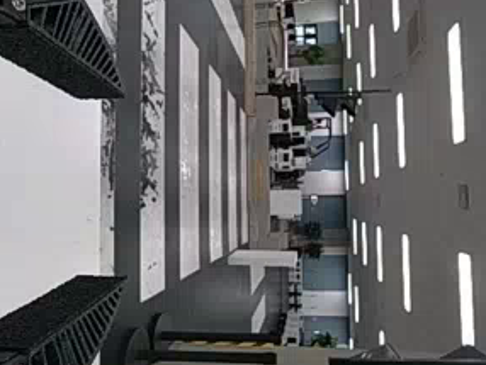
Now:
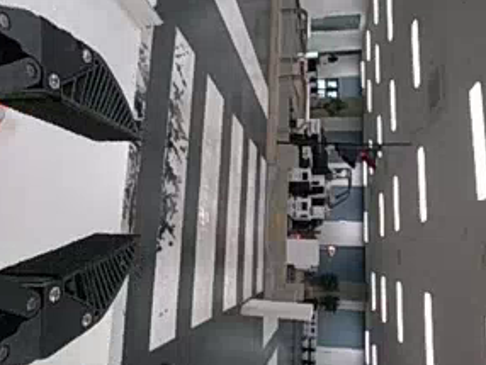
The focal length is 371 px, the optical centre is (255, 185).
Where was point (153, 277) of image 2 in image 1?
[139, 233]
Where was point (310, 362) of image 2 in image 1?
[296, 305]
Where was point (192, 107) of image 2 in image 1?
[166, 59]
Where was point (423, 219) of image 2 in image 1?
[402, 165]
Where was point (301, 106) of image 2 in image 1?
[279, 54]
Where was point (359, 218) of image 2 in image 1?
[340, 166]
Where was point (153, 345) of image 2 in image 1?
[144, 297]
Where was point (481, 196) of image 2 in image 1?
[457, 139]
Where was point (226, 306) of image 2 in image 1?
[213, 257]
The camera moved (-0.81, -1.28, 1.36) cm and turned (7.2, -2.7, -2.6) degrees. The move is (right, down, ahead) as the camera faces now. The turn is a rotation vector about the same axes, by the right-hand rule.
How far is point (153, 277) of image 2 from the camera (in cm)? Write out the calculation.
Same point in image 1: (139, 233)
Lens distortion: small
Corrected for the turn = (139, 233) rotated by (-7.2, 2.7, 2.6) degrees = (152, 275)
Parallax in y = 275 − 277 = -2 px, too small to triangulate
Depth by eye ≈ 237.0 cm
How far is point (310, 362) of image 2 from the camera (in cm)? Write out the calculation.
Same point in image 1: (296, 305)
Lens distortion: small
Corrected for the turn = (296, 305) rotated by (-7.2, 2.7, 2.6) degrees = (309, 362)
Parallax in x = 309 − 310 = -1 px, too small to triangulate
Depth by eye ≈ 1355.5 cm
